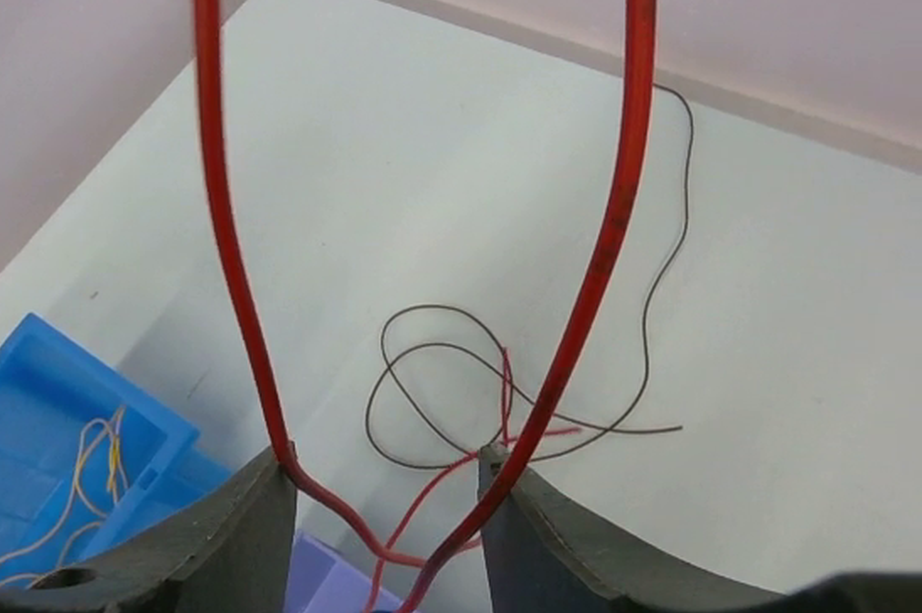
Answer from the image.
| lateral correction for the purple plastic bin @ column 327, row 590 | left 3.8 centimetres |
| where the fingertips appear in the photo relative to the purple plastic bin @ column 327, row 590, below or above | above |
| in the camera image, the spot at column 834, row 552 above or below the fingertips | below |
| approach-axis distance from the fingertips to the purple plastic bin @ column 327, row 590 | 7.9 centimetres |
